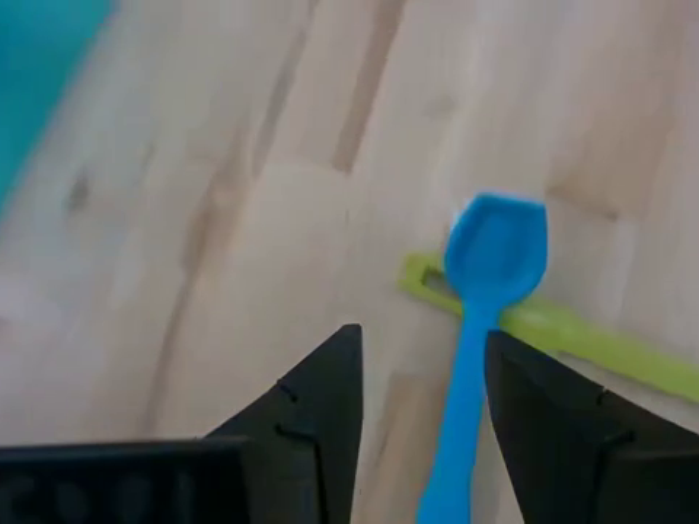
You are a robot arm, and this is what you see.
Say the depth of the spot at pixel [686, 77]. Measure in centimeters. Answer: 20.2 centimeters
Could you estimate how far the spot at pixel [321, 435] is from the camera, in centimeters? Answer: 6.3 centimeters
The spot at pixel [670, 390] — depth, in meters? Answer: 0.178 meters
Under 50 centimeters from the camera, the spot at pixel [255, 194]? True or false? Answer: True
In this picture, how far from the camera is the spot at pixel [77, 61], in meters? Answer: 0.252 meters
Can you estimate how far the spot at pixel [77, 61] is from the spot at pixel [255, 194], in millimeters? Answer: 121 millimeters
